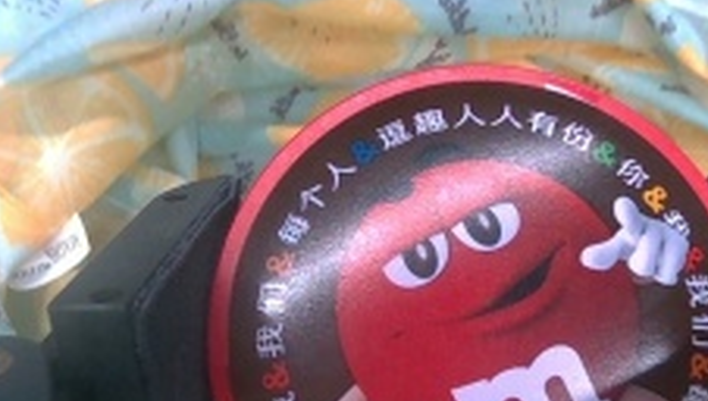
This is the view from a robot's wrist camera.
**Question:** Tell me how far it is between the light-blue cloth bag located at (120, 101) and the round red tin located at (480, 336). (in m)
**Answer:** 0.119 m

**Question:** How much distance separates the camera from the round red tin located at (480, 336) in m?
**Answer:** 0.083 m

**Question:** What's the distance from my viewpoint to the light-blue cloth bag located at (120, 101) in m?
**Answer:** 0.170 m

**Question:** Does the point at (349, 142) lie farther from the camera than the point at (402, 17)?
**Answer:** nope

**Question:** Camera-to-point at (296, 217) range in m?
**Answer:** 0.089 m

**Question:** Am I right that the point at (628, 274) is closer to the camera than the point at (202, 151), or not?
**Answer:** yep

**Question:** How far does the camera sit from the point at (571, 249) in m?
**Answer:** 0.084 m

**Question:** How far away does the point at (587, 255) sit from the point where this was shot in m?
**Answer:** 0.083 m

